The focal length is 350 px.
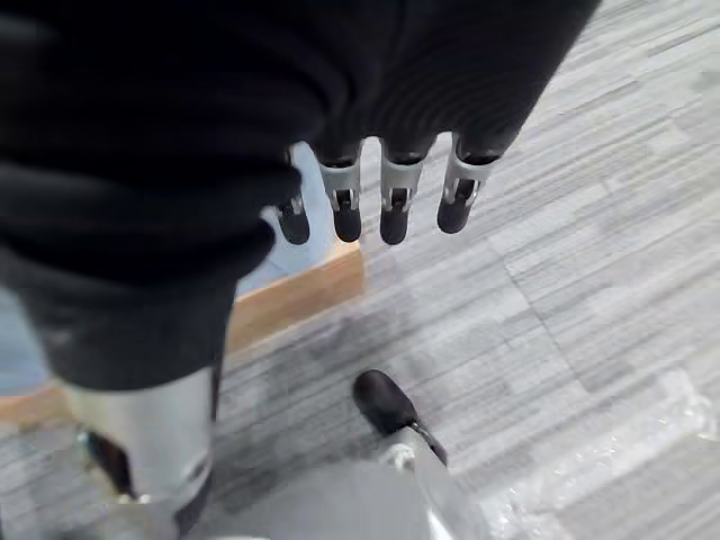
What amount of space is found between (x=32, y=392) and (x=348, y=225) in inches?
18.06

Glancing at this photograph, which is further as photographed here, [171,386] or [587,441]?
[587,441]

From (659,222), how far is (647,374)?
0.265 meters

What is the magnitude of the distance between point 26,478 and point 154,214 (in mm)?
794

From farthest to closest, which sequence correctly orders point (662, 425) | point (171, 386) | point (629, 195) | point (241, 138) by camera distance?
1. point (629, 195)
2. point (662, 425)
3. point (171, 386)
4. point (241, 138)

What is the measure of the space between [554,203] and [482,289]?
21.2 cm

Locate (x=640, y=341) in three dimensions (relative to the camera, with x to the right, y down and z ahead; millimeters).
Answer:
(464, 85, 550)

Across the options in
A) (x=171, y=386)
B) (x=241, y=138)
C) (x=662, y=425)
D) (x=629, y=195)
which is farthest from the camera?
(x=629, y=195)

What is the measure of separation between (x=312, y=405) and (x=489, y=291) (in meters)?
0.356

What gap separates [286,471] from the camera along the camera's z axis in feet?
1.830

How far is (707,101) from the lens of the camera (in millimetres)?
660

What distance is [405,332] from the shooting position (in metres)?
0.602

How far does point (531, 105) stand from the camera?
0.264 ft

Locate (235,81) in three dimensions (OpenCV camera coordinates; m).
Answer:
(-0.016, -0.031, 0.054)

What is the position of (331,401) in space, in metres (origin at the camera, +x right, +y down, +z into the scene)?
(-0.019, 0.188, 0.582)

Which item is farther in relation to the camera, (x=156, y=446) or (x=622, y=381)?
(x=622, y=381)

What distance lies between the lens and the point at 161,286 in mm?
78

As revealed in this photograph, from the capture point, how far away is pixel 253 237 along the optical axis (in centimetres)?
7.9

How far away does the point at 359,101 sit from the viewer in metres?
0.072

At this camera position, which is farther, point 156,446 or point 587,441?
point 587,441

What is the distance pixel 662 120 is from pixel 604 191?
0.199 m

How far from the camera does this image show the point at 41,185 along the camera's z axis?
0.225 ft

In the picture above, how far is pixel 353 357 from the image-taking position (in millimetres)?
600
